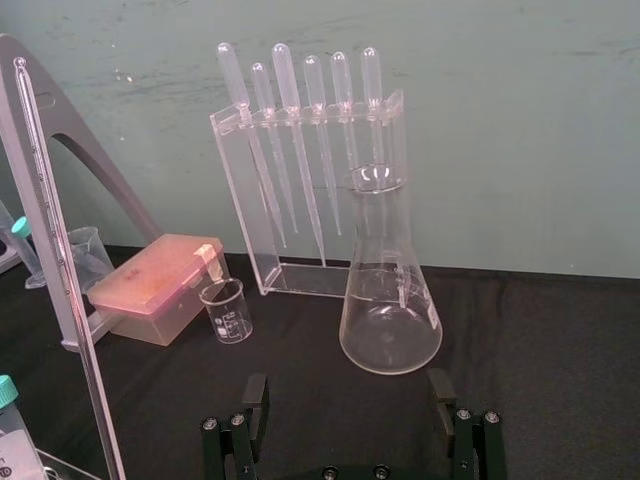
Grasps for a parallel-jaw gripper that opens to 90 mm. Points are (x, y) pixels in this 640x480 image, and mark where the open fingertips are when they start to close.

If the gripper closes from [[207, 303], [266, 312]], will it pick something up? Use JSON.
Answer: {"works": true}

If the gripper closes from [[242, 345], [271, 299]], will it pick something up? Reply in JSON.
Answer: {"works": false, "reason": "slips"}

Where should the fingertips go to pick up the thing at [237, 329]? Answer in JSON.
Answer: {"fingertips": [[208, 337], [247, 294]]}

